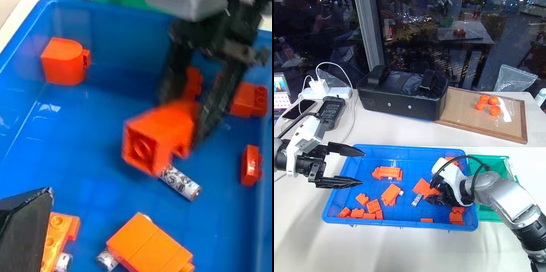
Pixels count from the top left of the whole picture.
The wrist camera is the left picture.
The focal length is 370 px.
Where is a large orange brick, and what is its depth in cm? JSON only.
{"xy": [159, 139], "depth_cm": 23.9}
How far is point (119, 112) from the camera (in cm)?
30.7
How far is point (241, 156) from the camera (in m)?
0.29
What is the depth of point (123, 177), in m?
0.27
